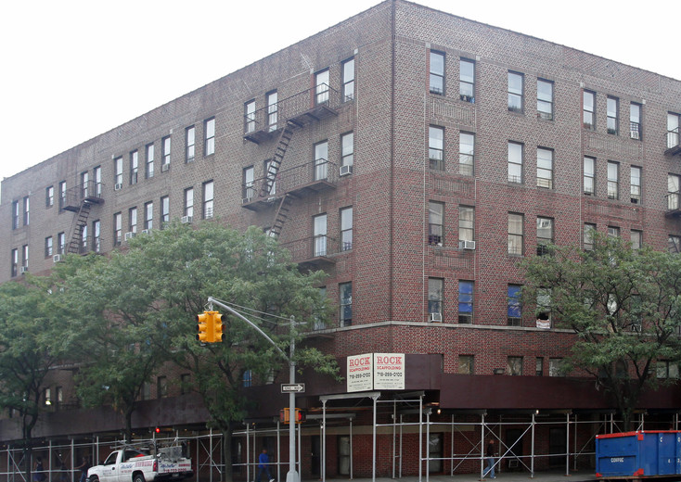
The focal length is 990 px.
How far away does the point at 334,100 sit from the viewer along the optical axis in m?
44.7

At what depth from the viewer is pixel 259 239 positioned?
4134cm

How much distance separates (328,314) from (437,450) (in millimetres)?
7564

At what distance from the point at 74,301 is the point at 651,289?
24.6 m

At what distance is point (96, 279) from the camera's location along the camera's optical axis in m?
42.5

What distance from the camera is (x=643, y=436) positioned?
35.0 m

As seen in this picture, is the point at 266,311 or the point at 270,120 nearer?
the point at 266,311

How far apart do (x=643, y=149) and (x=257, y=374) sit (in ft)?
72.5

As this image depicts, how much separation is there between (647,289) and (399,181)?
11058 millimetres

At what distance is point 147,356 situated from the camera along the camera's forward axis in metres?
43.1

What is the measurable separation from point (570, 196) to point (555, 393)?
386 inches

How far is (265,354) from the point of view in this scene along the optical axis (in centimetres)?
3871

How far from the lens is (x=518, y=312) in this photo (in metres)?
43.8

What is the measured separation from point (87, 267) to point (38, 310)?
143 inches

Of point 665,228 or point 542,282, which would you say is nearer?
point 542,282

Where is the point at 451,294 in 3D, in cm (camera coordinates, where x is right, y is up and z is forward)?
(471, -226, 4191)

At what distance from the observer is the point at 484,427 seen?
43.0 meters

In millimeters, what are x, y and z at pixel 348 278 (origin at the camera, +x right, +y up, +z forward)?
(345, -1616, 42687)

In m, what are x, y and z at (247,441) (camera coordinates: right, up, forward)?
(-4.19, -9.06, 44.92)

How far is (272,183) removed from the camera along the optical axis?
47.2 metres
